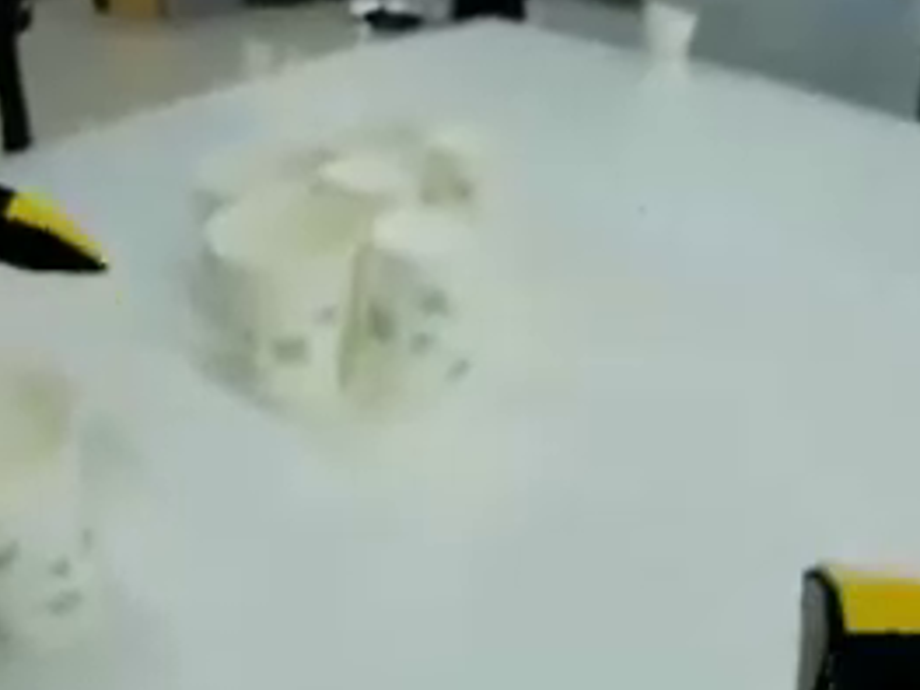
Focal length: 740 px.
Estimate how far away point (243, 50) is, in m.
4.111
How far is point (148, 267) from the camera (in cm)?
46.7
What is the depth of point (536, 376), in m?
0.366
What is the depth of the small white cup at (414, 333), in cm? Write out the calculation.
True size ≈ 9.1 cm
Endpoints: (406, 404), (430, 210)
Size in the image = √((430 − 406)² + (404 − 210)²) = 195 px
Distance from the camera = focal length × true size ÷ size in the image = 740 × 9.1 ÷ 195 = 34.5 cm
